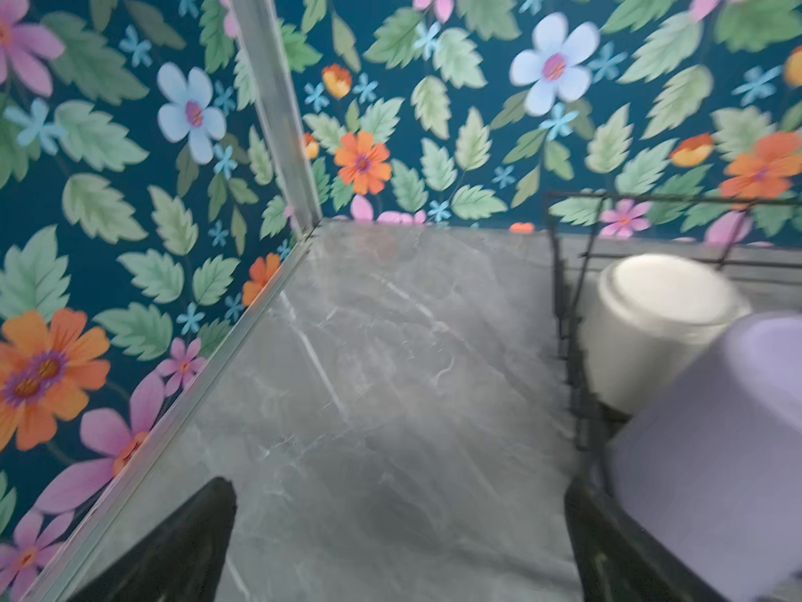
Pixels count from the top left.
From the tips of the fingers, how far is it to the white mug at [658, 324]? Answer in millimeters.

194

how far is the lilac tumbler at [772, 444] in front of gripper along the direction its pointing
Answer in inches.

0.8

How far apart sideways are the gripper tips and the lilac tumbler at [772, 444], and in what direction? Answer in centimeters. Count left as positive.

-12.7

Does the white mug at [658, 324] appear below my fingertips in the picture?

no

